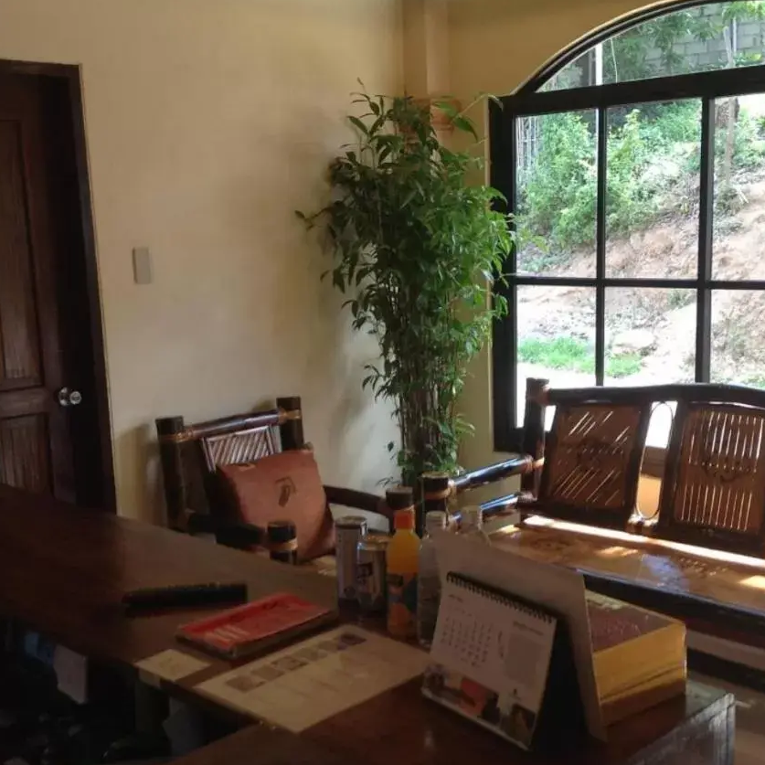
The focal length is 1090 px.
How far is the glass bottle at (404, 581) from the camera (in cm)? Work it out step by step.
Endpoints: (402, 508), (402, 639)
True size ≈ 22.9 cm
Size in the image = 639 - 508 = 131 px
Distance from the camera = focal length × true size / size in the image = 1090 × 22.9 / 131 = 190.5 cm
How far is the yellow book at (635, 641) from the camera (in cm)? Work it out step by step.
Endpoints: (603, 595), (604, 705)
True size ≈ 16.2 cm
Size in the image = √((604 - 603)² + (705 - 595)²) = 110 px
Distance from the camera = focal length × true size / size in the image = 1090 × 16.2 / 110 = 160.5 cm
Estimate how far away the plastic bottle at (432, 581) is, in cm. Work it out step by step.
Endpoints: (438, 511), (420, 644)
True size ≈ 22.7 cm
Size in the image = √((438 - 420)² + (644 - 511)²) = 134 px
Distance from the camera = focal length × true size / size in the image = 1090 × 22.7 / 134 = 184.6 cm
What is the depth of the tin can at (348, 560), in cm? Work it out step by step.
Endpoints: (350, 514), (350, 604)
True size ≈ 16.8 cm
Size in the image = 604 - 514 = 90 px
Distance from the camera = focal length × true size / size in the image = 1090 × 16.8 / 90 = 203.5 cm
